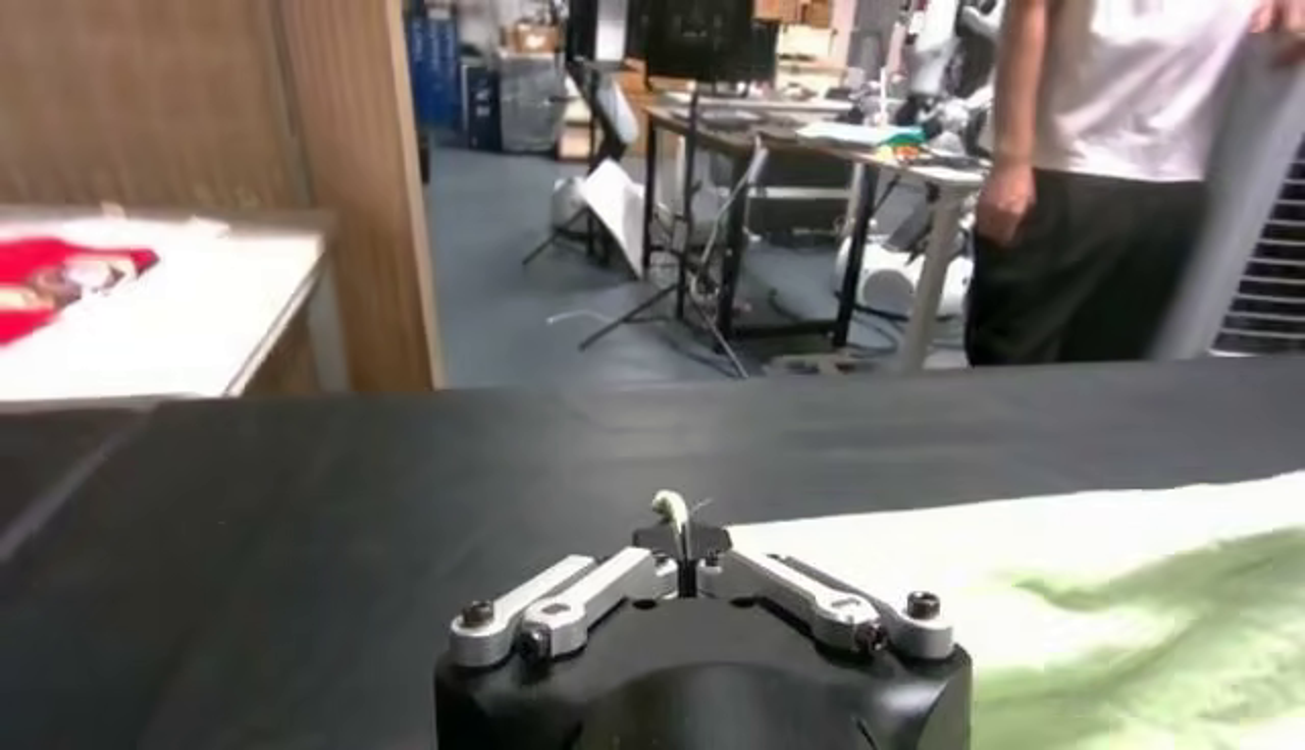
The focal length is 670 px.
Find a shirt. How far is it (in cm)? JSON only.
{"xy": [1138, 54], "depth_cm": 101.5}
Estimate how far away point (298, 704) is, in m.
0.271
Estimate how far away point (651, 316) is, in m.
2.702
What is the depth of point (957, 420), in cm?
51.2
